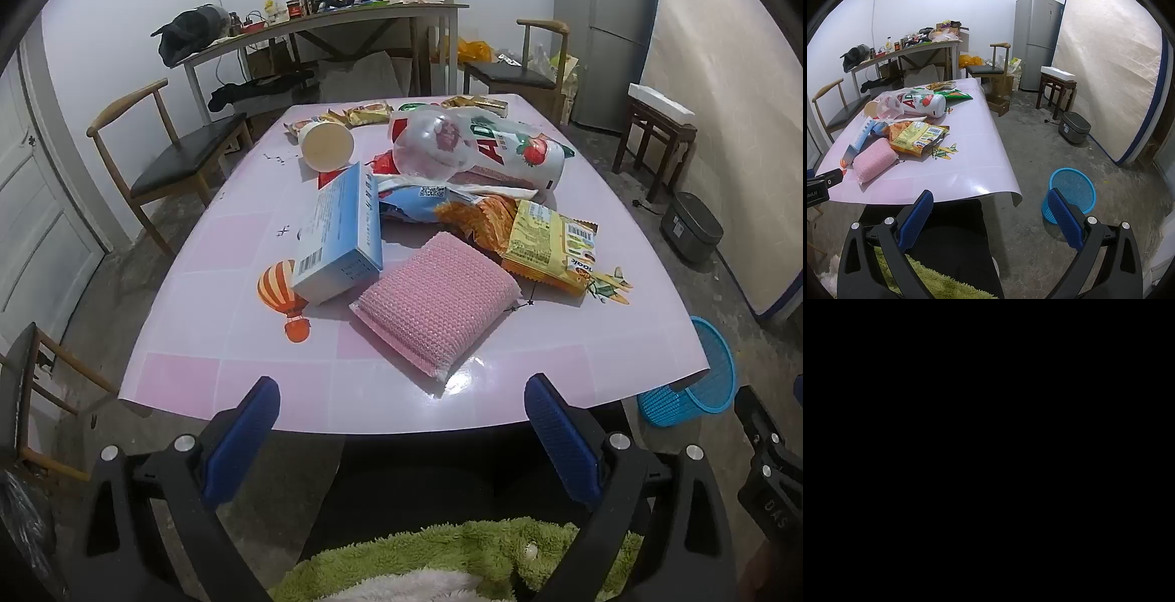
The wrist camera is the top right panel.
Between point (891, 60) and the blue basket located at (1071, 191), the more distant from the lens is point (891, 60).
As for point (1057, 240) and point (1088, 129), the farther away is point (1088, 129).
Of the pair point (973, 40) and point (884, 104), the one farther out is point (973, 40).
